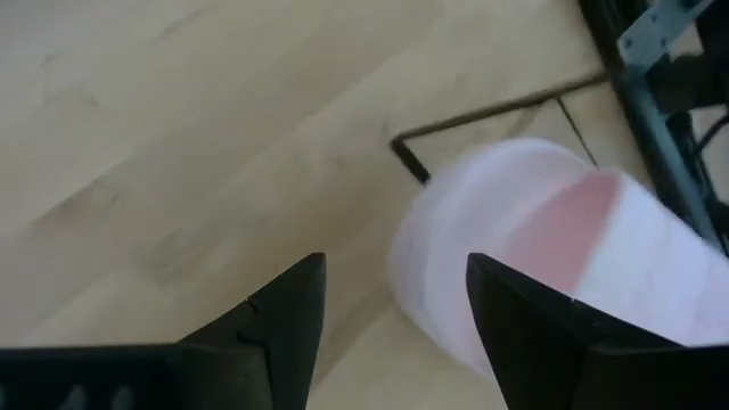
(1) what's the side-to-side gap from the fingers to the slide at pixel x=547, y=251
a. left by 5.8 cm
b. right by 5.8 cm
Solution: b
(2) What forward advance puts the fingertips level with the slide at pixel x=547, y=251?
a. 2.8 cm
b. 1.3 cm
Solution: a
